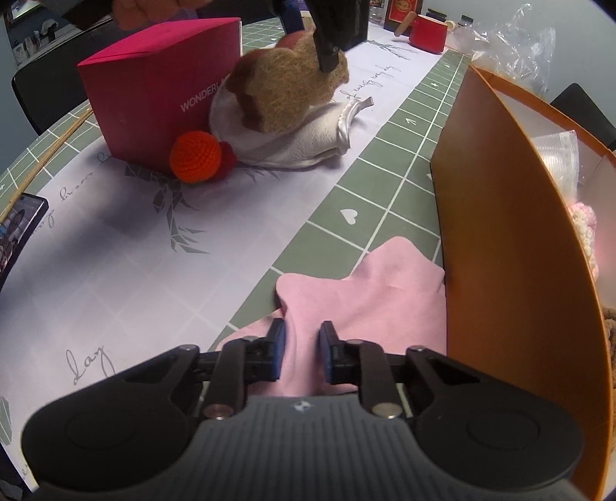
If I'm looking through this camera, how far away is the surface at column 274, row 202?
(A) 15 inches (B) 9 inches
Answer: (B)
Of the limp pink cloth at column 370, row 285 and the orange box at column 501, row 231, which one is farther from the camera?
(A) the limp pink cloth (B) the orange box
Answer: (A)
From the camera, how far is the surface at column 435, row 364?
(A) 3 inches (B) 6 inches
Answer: (A)
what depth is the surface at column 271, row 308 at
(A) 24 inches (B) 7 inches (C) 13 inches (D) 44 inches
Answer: (B)
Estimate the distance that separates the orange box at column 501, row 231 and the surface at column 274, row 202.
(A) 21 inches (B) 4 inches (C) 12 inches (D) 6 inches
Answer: (D)
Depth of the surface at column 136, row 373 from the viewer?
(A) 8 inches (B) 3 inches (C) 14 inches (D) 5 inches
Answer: (B)
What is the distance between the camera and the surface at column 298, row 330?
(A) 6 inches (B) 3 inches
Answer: (A)
